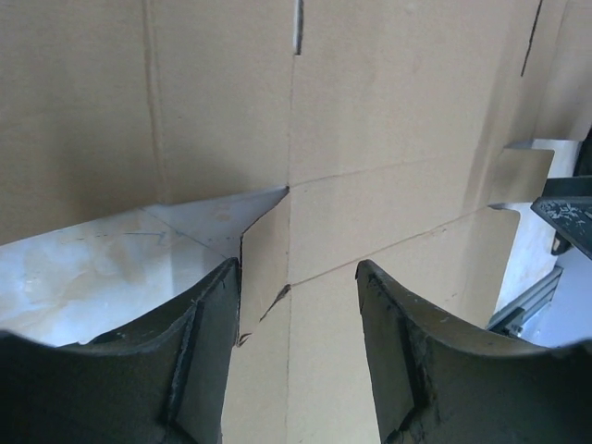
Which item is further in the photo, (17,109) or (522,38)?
(522,38)

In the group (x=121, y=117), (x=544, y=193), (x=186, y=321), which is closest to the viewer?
(x=186, y=321)

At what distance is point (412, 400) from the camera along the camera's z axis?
8.0 cm

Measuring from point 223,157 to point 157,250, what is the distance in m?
0.047

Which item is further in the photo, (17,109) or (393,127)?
(393,127)

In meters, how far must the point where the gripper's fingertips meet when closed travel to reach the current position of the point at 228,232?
0.043

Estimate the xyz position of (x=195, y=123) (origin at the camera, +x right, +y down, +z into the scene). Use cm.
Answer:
(-4.1, -3.9, 14.2)

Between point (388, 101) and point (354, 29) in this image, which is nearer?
point (354, 29)

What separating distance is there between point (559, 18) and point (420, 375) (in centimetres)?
40.3

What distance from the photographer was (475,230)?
1.198 feet

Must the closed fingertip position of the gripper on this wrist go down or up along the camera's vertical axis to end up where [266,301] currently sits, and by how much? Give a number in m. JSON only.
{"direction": "down", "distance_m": 0.024}

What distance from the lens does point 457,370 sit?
57 millimetres

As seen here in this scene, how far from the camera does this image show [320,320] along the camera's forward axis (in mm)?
240

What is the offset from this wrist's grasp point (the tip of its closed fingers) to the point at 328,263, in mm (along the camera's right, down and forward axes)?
(16, 6, 76)

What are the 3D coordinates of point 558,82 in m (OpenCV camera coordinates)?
(0.278, -0.151, 0.386)

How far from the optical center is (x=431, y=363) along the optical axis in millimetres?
68

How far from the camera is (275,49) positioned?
0.154 meters

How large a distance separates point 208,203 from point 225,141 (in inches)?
1.09

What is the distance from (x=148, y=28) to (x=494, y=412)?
0.462ft

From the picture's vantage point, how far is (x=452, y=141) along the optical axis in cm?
27.7

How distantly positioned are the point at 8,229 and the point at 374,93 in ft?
0.583

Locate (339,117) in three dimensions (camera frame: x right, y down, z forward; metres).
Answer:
(0.020, -0.055, 0.192)

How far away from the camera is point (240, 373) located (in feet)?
0.672

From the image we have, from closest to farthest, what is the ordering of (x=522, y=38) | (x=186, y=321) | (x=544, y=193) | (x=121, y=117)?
(x=186, y=321), (x=121, y=117), (x=522, y=38), (x=544, y=193)

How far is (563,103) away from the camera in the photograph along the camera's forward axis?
419 mm

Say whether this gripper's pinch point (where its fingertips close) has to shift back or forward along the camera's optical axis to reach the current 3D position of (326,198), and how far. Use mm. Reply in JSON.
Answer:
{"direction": "forward", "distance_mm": 56}

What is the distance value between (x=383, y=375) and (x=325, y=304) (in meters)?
0.130
